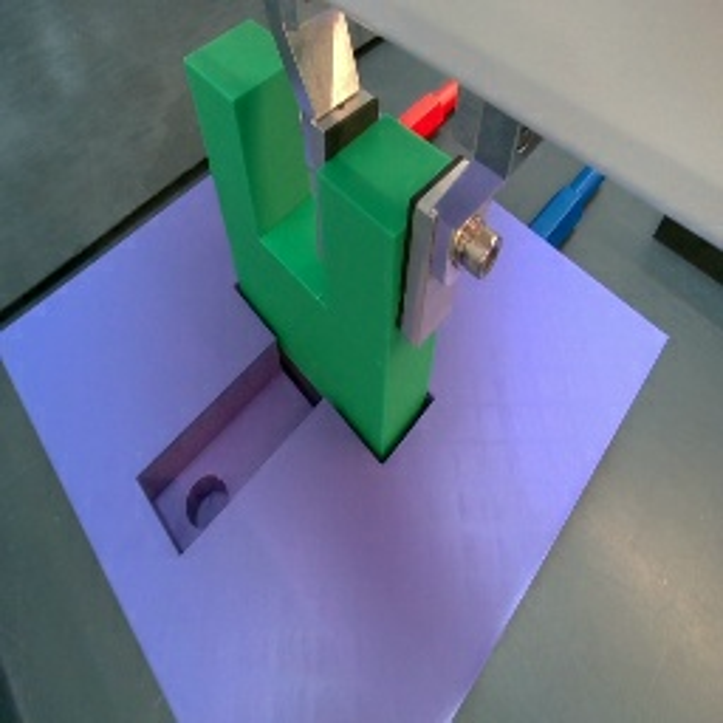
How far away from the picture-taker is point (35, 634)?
0.676 feet

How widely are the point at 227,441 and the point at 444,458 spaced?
0.101m

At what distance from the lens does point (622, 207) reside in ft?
1.060

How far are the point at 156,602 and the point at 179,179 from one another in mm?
256

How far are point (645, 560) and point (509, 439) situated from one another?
98 mm

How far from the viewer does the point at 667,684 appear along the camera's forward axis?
7.64 inches

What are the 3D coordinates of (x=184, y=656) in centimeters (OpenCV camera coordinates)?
(-5.8, 7.6, 15.2)

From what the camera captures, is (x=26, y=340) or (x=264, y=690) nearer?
(x=264, y=690)

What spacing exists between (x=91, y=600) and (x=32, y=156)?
216mm

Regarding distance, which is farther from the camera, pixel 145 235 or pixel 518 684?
pixel 145 235

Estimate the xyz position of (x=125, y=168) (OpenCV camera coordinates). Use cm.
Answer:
(-16.2, -10.5, 31.3)

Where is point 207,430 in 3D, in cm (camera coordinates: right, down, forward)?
(-6.7, 2.3, 20.3)

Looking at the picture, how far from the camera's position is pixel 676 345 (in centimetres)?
27.0

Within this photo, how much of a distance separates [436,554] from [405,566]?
1.2cm

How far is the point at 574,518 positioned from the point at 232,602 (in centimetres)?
17.1

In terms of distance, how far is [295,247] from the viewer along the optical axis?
17.8 centimetres

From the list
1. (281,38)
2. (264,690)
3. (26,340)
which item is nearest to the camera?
(281,38)

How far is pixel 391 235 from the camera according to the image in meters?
0.116

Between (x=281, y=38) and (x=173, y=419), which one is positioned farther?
(x=173, y=419)

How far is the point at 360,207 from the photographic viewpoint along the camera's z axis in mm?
120

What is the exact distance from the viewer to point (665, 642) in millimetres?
201

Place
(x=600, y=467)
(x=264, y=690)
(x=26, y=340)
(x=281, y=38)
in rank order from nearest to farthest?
1. (x=281, y=38)
2. (x=264, y=690)
3. (x=26, y=340)
4. (x=600, y=467)

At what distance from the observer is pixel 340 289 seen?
14.8 centimetres
